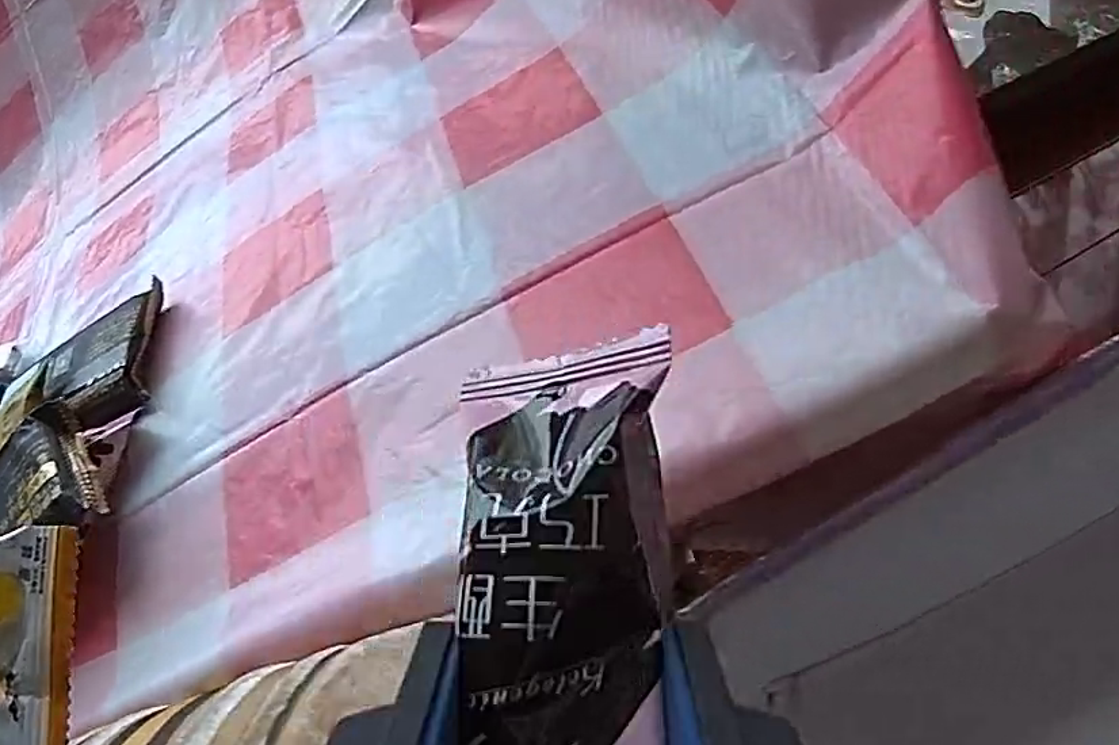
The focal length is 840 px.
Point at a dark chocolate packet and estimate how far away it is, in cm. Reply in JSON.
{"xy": [561, 565], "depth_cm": 11.6}
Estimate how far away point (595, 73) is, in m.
0.290
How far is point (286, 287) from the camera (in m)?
0.304
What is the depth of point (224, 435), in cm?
27.7
